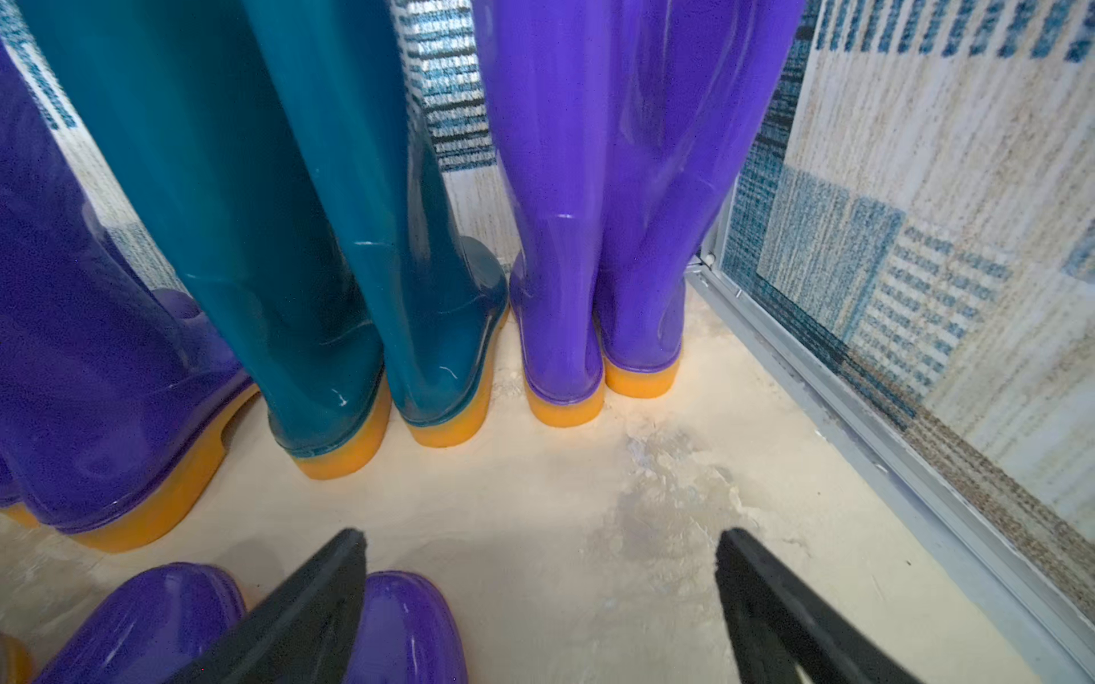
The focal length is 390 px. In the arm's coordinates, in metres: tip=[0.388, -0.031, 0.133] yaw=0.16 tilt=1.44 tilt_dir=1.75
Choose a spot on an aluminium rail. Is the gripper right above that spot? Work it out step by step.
Aluminium rail: at (883, 430)
Spot straight below the gripper: below the picture
Offset right in the picture ≈ 0.241 m
Offset up in the picture ≈ 0.155 m
Picture right, in the arm's axes = (cos(yaw), sin(yaw)) = (cos(0.16), sin(0.16)) = (0.987, 0.159)
Picture up, in the arm's axes = (-sin(yaw), cos(yaw)) = (-0.159, 0.987)
Move = offset right · picture right + offset up · picture up = 0.241 · (0.987, 0.159) + 0.155 · (-0.159, 0.987) = (0.213, 0.191) m
Goal = tip + move = (0.388, -0.031) + (0.213, 0.191) = (0.601, 0.160) m
Distance to move = √(0.213² + 0.191²) = 0.286 m
Lined up (within 0.02 m)? 0.286 ≥ 0.02, so no
